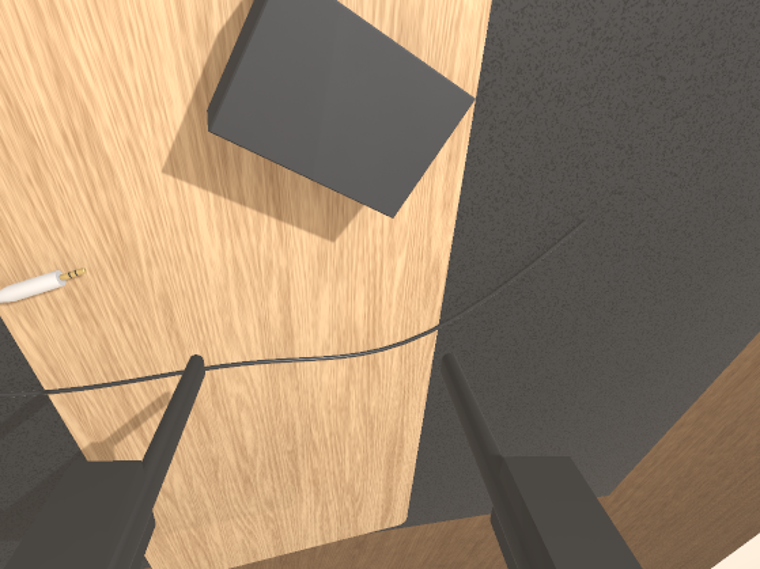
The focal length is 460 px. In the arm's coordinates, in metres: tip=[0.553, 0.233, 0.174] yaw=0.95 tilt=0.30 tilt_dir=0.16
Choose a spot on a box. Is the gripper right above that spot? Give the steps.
Box: pixel (332, 95)
Where the gripper would land: (271, 187)
Offset right in the image ≈ 0.027 m
Offset up in the image ≈ 0.055 m
Image right, in the arm's axes = (cos(yaw), sin(yaw)) = (cos(0.95), sin(0.95)) = (0.582, 0.813)
Image up, in the arm's axes = (-sin(yaw), cos(yaw)) = (-0.813, 0.582)
Move = offset right × image right + offset up × image up = 0.027 × (0.582, 0.813) + 0.055 × (-0.813, 0.582) = (-0.029, 0.054) m
Goal = tip + move = (0.553, 0.233) + (-0.029, 0.054) = (0.524, 0.287) m
Length of the move = √((-0.029)² + 0.054²) = 0.061 m
Lined up (within 0.02 m)? 0.061 ≥ 0.02, so no
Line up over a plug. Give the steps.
Plug: pixel (36, 285)
Where the gripper would land: (271, 187)
Offset right in the image ≈ -0.132 m
Offset up in the image ≈ -0.041 m
Image right, in the arm's axes = (cos(yaw), sin(yaw)) = (cos(0.95), sin(0.95)) = (0.582, 0.813)
Image up, in the arm's axes = (-sin(yaw), cos(yaw)) = (-0.813, 0.582)
Move = offset right × image right + offset up × image up = -0.132 × (0.582, 0.813) + (-0.041) × (-0.813, 0.582) = (-0.043, -0.131) m
Goal = tip + move = (0.553, 0.233) + (-0.043, -0.131) = (0.510, 0.102) m
Length of the move = √((-0.043)² + (-0.131)²) = 0.138 m
Already lined up (within 0.02 m)? 0.138 ≥ 0.02, so no
